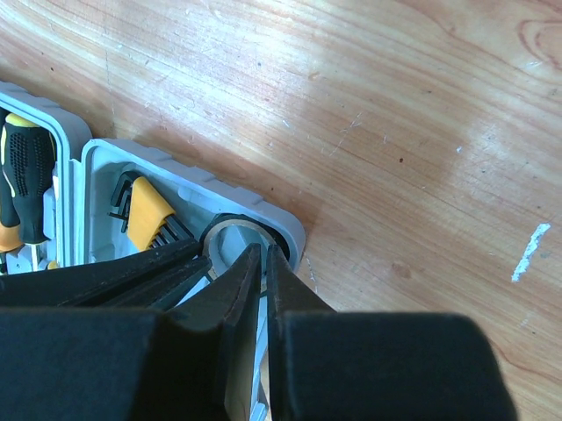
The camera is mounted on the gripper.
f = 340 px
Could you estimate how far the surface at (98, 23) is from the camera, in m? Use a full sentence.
From the lens, the surface at (98, 23) is about 0.17 m away.

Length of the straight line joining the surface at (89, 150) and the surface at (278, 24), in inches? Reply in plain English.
Straight-line distance, the surface at (89, 150) to the surface at (278, 24): 4 in.

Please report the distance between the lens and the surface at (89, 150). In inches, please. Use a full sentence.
From where the picture was taken, the surface at (89, 150) is about 6 in away.

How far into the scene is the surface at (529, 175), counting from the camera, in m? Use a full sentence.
Measured from the camera, the surface at (529, 175) is 0.12 m away.

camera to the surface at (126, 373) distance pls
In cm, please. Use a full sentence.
Along the camera's viewing axis, the surface at (126, 373) is 3 cm out.

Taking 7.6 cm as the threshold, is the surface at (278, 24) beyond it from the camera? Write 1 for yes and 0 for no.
1

